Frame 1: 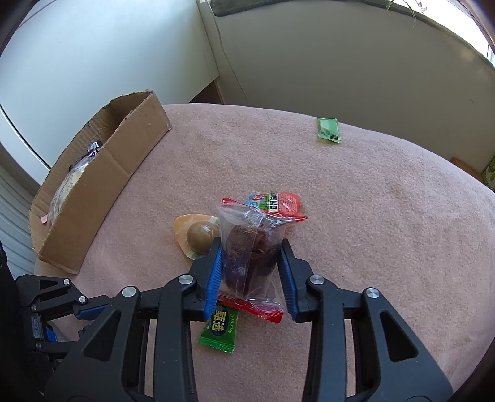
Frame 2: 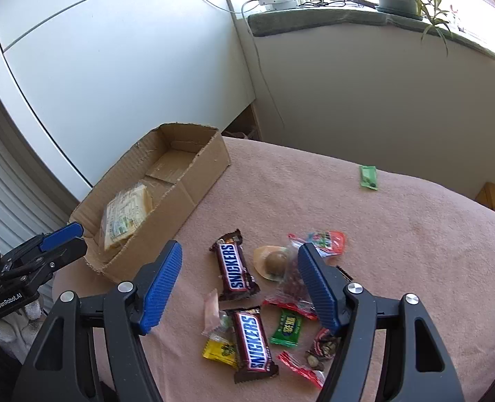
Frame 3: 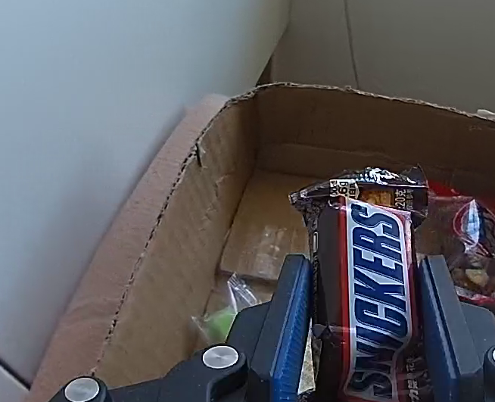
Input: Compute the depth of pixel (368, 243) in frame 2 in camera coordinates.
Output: 8.1 inches.
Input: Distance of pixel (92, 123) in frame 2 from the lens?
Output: 12.2 inches.
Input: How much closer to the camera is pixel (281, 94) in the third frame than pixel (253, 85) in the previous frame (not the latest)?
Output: 17.3 inches.
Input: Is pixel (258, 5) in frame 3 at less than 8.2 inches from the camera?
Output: No.
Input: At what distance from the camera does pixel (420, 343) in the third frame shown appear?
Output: 3.9 inches.
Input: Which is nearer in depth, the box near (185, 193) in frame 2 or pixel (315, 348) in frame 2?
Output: Pixel (315, 348) in frame 2.
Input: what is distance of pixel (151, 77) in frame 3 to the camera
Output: 11.9 inches.
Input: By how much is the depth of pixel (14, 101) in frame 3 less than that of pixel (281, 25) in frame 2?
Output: 11.1 inches.
